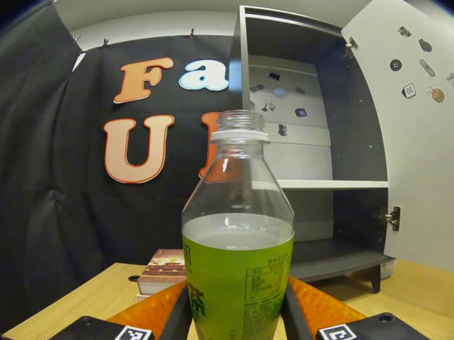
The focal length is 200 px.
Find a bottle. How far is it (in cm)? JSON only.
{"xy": [236, 275], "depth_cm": 8.9}
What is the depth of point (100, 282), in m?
0.49
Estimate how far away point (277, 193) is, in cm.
10.7
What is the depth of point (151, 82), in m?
0.76
